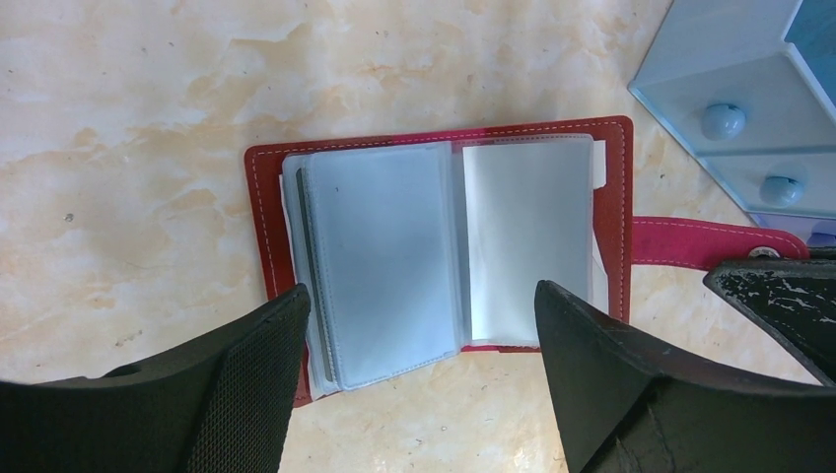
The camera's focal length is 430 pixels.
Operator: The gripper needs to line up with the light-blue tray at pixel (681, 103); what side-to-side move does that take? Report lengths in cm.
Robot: right 13.7 cm
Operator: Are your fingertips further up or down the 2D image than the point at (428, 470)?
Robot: up
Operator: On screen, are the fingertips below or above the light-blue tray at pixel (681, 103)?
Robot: below
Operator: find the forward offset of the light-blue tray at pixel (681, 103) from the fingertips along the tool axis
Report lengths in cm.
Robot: 11.8 cm
